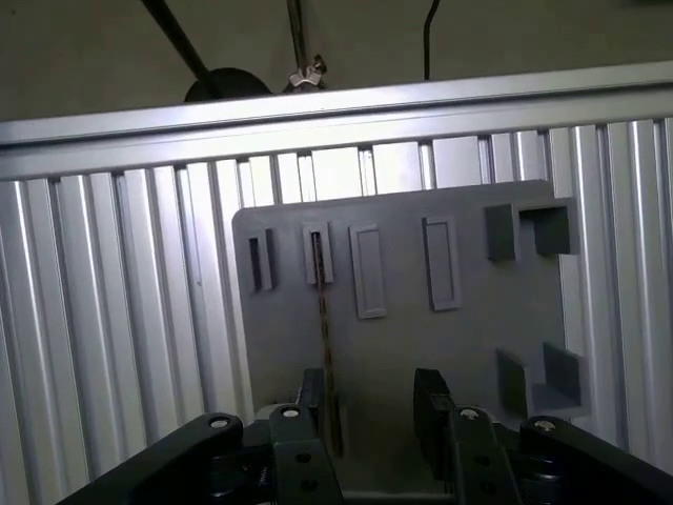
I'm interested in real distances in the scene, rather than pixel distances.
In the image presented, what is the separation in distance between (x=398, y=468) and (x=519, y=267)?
0.506 ft

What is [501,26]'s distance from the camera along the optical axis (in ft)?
3.370

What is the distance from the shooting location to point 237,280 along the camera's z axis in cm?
26.7

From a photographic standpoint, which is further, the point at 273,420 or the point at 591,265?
the point at 591,265

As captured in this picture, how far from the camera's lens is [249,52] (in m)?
1.001

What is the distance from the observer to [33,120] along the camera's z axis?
0.846 feet

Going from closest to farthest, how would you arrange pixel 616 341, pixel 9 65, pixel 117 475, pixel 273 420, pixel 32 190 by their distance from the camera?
pixel 117 475 < pixel 273 420 < pixel 32 190 < pixel 616 341 < pixel 9 65

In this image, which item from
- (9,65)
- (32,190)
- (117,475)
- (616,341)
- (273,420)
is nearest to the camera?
(117,475)

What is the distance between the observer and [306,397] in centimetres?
12.7

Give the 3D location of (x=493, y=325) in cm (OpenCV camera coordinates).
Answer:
(10.2, 4.5, 26.9)

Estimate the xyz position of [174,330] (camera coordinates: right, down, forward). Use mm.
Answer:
(-106, 48, 269)

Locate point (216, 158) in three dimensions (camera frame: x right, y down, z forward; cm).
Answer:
(-7.7, -6.3, 26.5)

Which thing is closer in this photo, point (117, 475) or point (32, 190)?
point (117, 475)

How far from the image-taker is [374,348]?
26.6 centimetres

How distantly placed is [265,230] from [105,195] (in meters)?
0.110

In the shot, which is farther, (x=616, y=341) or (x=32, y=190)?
(x=616, y=341)

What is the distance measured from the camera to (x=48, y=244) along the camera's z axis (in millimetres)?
263

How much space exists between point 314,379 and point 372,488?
0.176 meters

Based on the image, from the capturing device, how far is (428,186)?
270 millimetres

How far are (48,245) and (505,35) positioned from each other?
1.118 metres

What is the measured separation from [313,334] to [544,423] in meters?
0.171

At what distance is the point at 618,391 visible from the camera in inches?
11.12

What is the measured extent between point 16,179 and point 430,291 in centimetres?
27.2
